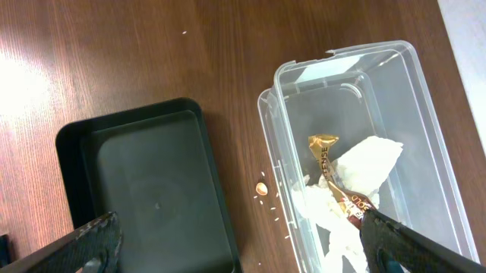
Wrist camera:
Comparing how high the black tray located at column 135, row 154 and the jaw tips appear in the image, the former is higher.
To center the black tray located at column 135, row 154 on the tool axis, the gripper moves 6.1 inches left and 4.1 inches down.
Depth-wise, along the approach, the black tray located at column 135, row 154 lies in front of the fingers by 9.2 inches.
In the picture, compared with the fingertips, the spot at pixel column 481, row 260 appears lower.
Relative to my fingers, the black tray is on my left.
